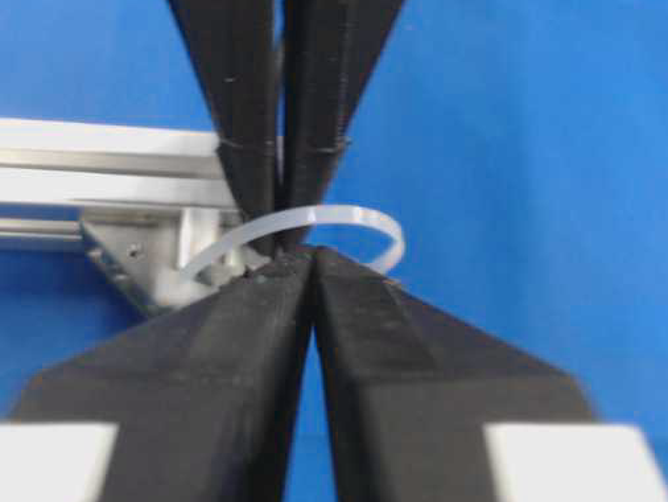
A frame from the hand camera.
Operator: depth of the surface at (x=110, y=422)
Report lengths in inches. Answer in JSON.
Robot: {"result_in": 2.7}
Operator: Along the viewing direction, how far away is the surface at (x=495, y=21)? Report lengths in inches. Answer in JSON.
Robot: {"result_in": 14.1}
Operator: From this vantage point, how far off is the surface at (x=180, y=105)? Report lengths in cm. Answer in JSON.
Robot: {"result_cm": 30.6}
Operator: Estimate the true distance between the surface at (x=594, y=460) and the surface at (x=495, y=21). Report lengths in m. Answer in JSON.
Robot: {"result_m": 0.317}
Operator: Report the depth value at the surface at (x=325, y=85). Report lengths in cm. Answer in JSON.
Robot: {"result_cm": 19.1}
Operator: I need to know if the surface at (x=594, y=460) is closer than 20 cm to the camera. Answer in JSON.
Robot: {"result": true}
